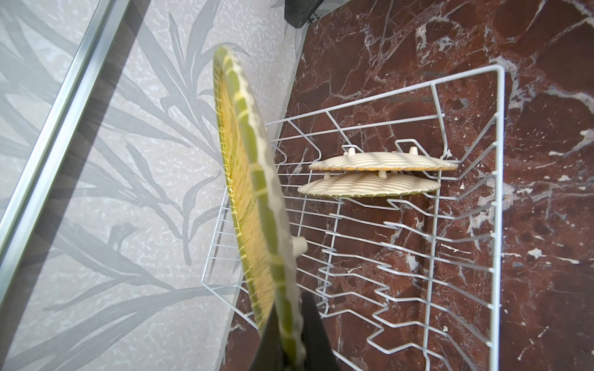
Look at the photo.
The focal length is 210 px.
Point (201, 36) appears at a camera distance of 47.2 centimetres.
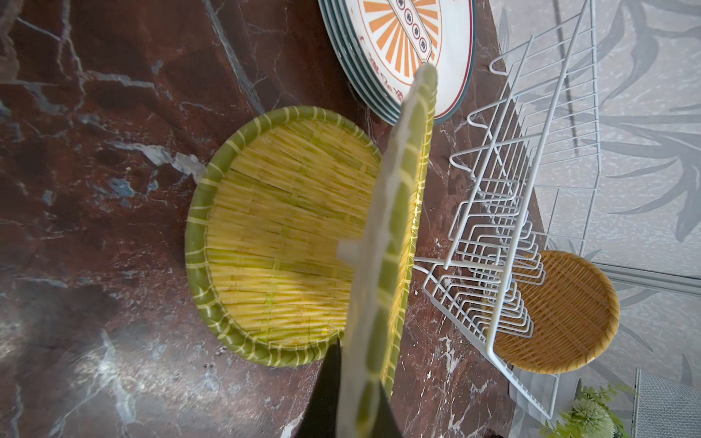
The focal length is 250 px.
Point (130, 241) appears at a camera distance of 13.3 centimetres.
